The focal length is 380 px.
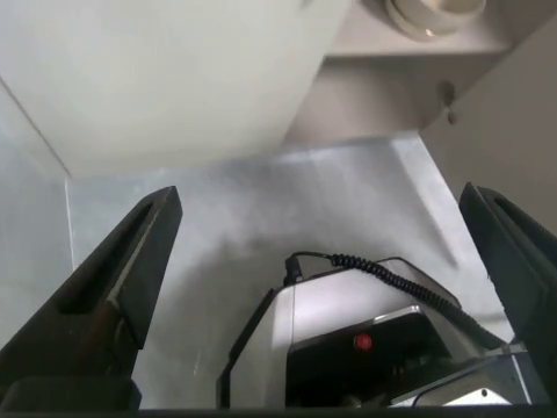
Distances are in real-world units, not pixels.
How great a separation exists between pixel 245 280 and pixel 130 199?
0.296 meters

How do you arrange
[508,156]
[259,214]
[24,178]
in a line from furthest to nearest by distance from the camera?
[259,214] > [508,156] > [24,178]

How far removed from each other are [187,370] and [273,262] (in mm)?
280

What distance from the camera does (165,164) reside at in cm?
69.4

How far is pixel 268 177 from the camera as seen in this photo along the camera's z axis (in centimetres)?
90.6

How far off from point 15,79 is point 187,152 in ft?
0.943

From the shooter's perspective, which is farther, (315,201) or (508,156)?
(315,201)

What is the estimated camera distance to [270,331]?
1.785ft

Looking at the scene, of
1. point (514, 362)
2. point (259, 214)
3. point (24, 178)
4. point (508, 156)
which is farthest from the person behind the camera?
point (259, 214)

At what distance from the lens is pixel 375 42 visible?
1.842 feet

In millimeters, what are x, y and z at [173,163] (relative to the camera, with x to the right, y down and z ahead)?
(-191, -83, 698)

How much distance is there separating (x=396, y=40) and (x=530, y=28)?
0.828ft

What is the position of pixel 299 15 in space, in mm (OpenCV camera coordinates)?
(25, -219, 430)

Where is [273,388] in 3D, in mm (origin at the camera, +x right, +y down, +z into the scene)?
(-7, 250, 521)

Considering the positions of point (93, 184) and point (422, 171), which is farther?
point (422, 171)

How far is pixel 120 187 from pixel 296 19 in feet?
1.786

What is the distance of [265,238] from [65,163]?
0.419 meters

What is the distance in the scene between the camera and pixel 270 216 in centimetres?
87.7

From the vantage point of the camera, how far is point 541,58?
24.04 inches

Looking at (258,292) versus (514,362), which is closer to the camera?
(514,362)

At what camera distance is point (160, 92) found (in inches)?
19.60

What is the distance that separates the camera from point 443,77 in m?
0.823

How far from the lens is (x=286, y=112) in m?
0.628
